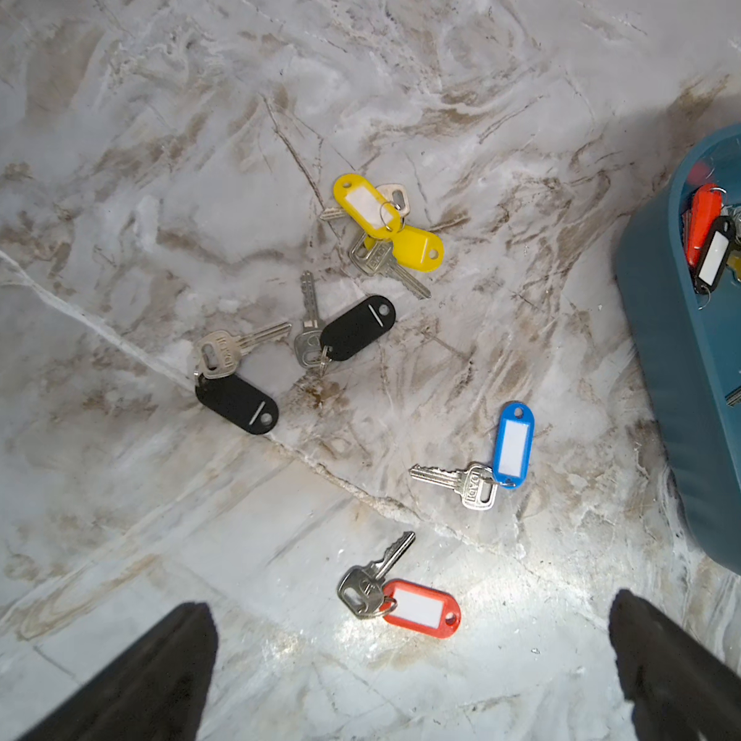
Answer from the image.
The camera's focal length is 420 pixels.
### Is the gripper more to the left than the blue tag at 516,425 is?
yes

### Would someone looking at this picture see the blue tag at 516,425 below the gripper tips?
no

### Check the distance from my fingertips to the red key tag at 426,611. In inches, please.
6.3

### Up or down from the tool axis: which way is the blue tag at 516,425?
down

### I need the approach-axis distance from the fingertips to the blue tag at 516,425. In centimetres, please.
15.0

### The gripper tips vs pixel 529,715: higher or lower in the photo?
higher

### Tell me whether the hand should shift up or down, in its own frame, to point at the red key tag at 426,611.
down

